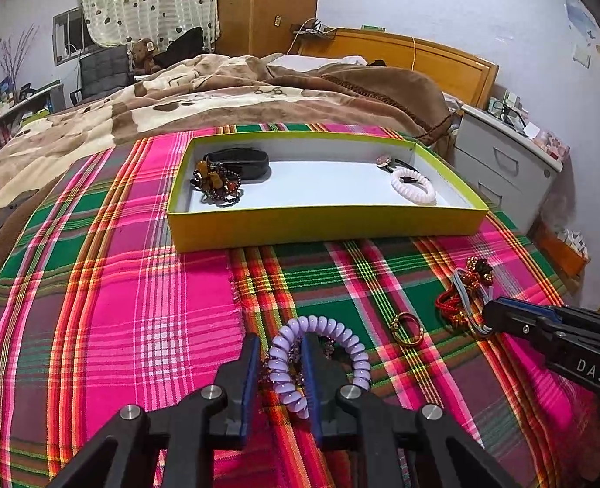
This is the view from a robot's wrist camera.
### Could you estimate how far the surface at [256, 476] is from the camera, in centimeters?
8.3 centimeters

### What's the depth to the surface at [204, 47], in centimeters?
190.4 centimeters

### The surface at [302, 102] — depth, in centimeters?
77.8 centimeters

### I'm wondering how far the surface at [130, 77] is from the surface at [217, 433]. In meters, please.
2.516 meters

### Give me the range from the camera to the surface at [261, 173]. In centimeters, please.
25.9 centimeters

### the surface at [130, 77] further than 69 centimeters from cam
yes

